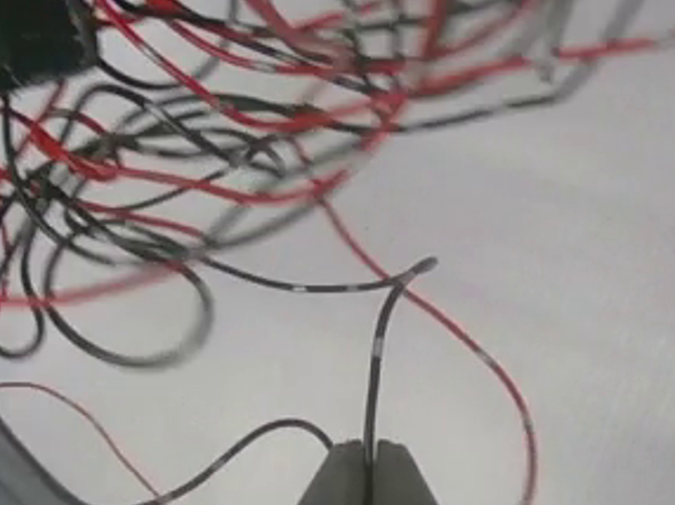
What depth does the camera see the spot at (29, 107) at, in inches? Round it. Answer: 19
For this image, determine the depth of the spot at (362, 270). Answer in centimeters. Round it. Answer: 33
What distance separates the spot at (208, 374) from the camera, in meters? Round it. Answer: 0.37
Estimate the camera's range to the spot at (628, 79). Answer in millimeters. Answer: 280
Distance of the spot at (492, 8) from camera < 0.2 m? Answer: No
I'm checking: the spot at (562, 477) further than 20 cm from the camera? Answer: Yes
